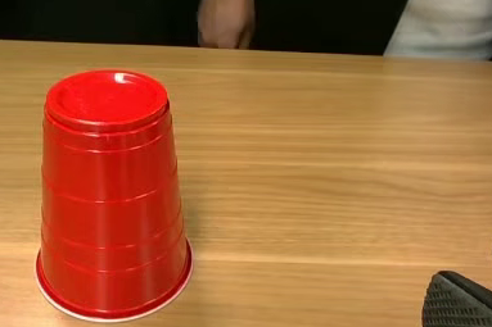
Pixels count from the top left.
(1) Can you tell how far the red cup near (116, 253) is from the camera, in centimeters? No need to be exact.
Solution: 25 cm
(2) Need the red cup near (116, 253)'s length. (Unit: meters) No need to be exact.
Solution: 0.13 m
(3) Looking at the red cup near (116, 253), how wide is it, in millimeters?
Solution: 70 mm
